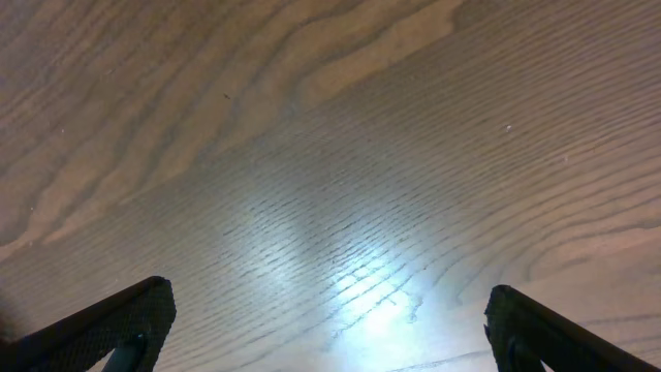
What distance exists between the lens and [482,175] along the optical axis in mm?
214

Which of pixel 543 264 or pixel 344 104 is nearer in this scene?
pixel 344 104

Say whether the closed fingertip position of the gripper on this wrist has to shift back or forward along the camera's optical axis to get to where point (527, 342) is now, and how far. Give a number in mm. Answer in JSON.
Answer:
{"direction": "back", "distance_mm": 17}

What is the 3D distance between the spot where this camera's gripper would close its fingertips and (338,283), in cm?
15.8

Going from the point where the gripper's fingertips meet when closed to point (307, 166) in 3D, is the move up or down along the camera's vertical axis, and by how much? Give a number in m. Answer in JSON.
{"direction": "up", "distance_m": 0.046}

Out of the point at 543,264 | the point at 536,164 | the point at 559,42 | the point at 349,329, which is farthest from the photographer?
the point at 349,329

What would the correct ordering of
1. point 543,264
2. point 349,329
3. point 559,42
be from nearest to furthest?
point 559,42, point 543,264, point 349,329

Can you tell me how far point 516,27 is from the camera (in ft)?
0.608

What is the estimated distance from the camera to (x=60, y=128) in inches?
8.71

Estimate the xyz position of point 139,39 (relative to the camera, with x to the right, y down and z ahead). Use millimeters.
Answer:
(-113, -87, 200)

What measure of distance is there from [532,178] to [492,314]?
0.152 m

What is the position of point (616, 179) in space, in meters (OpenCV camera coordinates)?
(0.182, -0.003, 0.209)

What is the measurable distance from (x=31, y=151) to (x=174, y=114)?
10.8 cm

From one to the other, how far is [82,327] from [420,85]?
0.623 feet

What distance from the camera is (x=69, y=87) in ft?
0.694

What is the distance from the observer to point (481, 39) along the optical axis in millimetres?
189

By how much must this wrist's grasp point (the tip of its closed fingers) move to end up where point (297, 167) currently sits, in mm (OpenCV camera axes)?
(-19, -46, 126)

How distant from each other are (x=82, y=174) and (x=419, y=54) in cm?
23.7

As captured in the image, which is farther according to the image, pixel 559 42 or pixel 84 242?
pixel 84 242

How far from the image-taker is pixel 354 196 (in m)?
0.225

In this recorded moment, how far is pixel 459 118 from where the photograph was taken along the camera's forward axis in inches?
8.01

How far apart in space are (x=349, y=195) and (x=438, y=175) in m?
0.059

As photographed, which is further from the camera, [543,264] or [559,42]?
[543,264]

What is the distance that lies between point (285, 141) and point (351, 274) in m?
0.107

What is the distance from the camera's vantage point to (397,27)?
0.189m

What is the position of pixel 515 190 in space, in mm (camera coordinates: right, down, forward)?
(122, 4, 216)

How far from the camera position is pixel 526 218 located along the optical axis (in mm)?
222
